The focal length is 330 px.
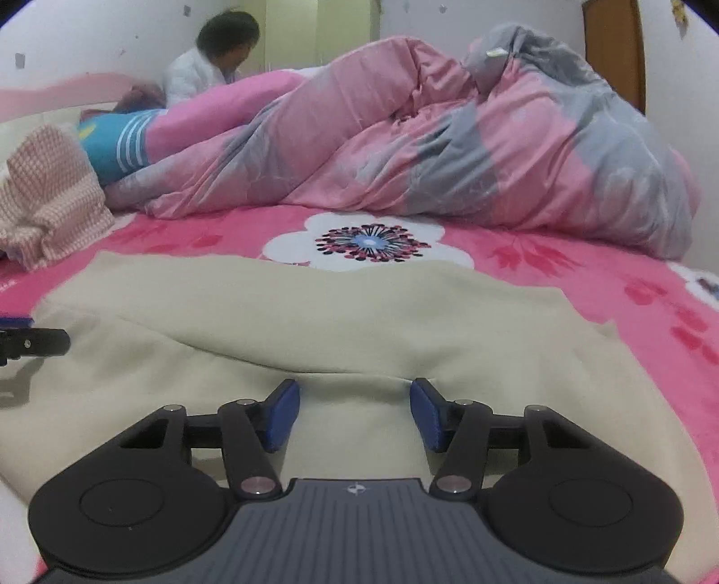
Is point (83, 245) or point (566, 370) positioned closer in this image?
point (566, 370)

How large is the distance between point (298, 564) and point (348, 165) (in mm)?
517

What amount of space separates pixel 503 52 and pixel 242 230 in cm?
54.0

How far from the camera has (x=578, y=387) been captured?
4.83 inches

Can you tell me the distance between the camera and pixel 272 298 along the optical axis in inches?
7.06

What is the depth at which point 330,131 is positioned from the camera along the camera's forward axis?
493 mm

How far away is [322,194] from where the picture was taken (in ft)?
1.671

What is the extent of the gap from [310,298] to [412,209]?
329mm

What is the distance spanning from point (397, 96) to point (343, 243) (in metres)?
0.337

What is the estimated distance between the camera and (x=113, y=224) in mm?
539

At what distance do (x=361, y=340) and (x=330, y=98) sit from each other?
0.487m

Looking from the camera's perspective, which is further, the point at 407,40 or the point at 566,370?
the point at 407,40

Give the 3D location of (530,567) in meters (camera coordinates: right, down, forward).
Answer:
(0.026, 0.038, 0.033)

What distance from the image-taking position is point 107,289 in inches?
7.99

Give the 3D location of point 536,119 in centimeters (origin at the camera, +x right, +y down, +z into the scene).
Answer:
(27.3, -28.9, 39.8)

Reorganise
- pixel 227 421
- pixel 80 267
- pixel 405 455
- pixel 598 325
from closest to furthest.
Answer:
pixel 227 421
pixel 405 455
pixel 598 325
pixel 80 267

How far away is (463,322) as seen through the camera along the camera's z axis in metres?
0.170

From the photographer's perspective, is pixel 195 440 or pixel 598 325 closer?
pixel 195 440

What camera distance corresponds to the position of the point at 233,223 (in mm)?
473

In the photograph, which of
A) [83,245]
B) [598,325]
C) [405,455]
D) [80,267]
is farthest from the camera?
[83,245]

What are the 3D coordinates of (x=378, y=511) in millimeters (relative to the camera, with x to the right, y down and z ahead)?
(4, 35, 51)

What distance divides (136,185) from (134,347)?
0.586 meters

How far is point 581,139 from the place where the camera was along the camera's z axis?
0.393 metres
